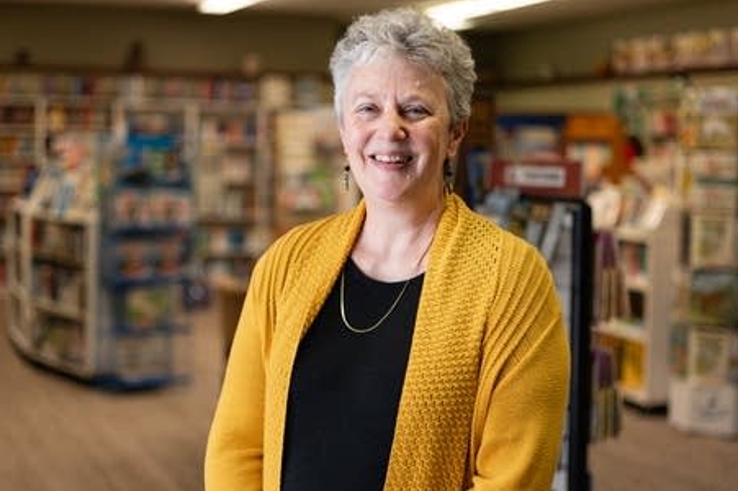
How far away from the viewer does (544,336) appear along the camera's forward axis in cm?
205

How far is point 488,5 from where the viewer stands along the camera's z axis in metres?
14.2

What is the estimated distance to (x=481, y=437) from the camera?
80.3 inches

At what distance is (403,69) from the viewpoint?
2.07 metres

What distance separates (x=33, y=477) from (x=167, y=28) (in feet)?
32.6

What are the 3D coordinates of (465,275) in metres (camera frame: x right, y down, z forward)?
(0.16, 0.05, 2.09)

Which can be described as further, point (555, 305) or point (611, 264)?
point (611, 264)

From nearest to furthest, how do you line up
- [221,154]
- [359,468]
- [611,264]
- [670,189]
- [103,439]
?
[359,468]
[611,264]
[103,439]
[670,189]
[221,154]

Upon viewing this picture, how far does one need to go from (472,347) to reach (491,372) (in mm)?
51

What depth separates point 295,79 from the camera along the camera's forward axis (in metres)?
16.5

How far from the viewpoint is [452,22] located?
16355 millimetres

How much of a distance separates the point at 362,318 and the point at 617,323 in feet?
24.1

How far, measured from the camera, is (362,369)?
2.10 m

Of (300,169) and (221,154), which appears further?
(221,154)

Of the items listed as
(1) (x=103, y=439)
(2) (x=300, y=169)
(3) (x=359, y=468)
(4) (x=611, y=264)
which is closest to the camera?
(3) (x=359, y=468)

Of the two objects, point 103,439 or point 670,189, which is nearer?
point 103,439

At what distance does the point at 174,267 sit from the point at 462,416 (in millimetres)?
7471

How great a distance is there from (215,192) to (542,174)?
36.3 ft

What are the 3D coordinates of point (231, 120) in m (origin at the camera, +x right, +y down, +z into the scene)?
(-1.69, -1.54, 15.60)

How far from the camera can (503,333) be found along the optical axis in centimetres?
203

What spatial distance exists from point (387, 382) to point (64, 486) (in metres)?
5.05

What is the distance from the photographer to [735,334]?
8.26 meters

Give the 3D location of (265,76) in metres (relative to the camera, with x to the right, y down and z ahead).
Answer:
(-1.32, -2.17, 16.25)
